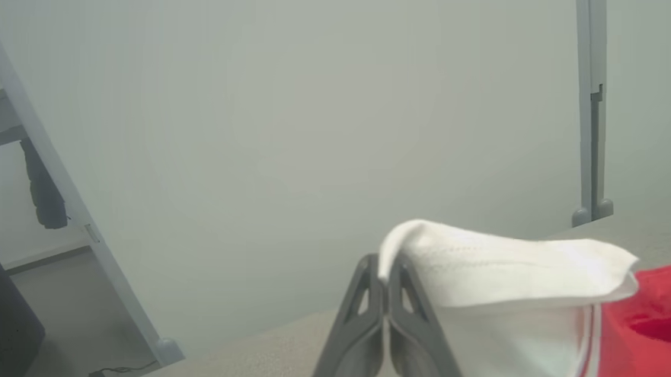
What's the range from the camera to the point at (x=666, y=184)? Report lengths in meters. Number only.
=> 0.783
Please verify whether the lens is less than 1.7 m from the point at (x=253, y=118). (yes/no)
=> yes
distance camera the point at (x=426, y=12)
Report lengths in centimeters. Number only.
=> 66.2
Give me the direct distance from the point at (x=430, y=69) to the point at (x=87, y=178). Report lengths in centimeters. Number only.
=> 61.5
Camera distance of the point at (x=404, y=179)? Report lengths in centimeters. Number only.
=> 73.0
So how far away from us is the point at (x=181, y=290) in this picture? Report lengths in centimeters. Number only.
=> 75.0
